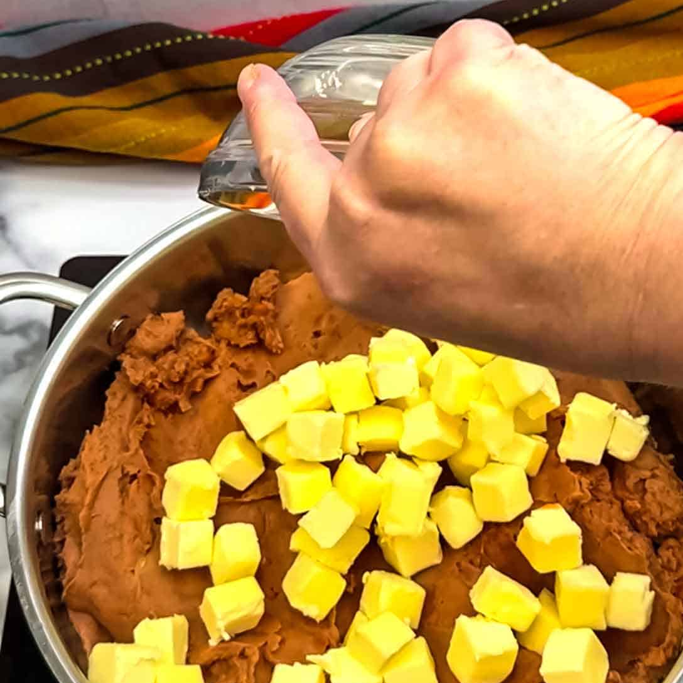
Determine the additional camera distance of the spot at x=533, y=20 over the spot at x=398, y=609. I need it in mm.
Behind the spot at x=398, y=609, at a greater camera distance, sits the spot at x=533, y=20, by 148 mm.
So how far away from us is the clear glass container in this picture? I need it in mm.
In camera coordinates, the clear glass container has a depth of 507 mm.
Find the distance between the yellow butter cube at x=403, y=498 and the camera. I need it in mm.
The range from the camera to the yellow butter cube at x=403, y=498 is 541 mm.
